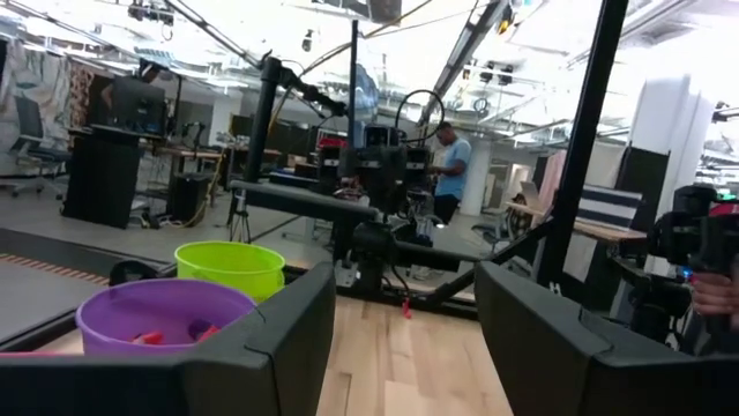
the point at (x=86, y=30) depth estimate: 4.86 m
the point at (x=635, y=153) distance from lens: 3.45 m
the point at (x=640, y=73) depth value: 3.85 m
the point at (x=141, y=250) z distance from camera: 3.28 m
